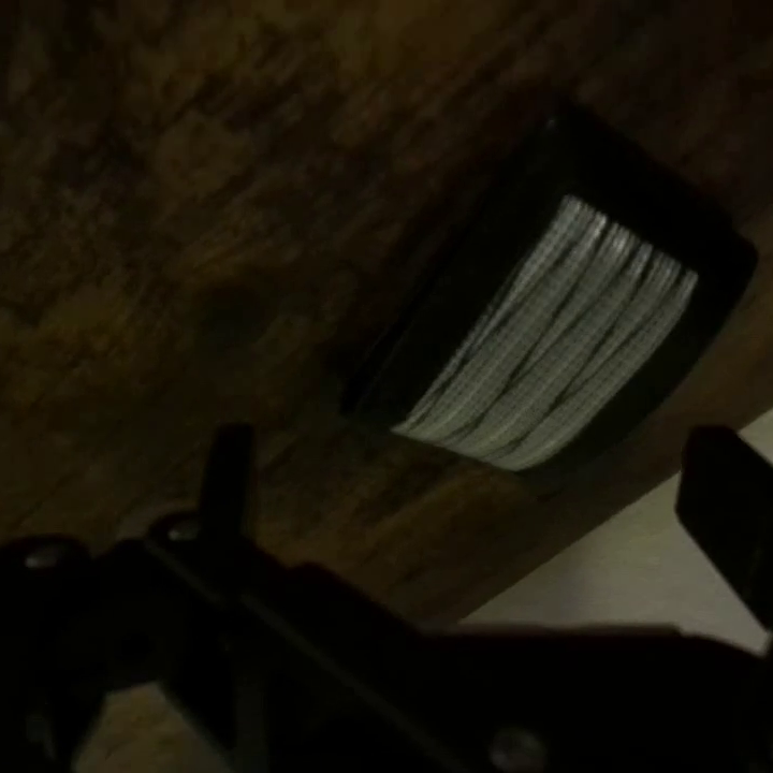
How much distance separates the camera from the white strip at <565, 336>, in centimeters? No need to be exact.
Roughly 24 cm
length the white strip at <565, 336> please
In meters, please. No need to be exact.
Roughly 0.09 m
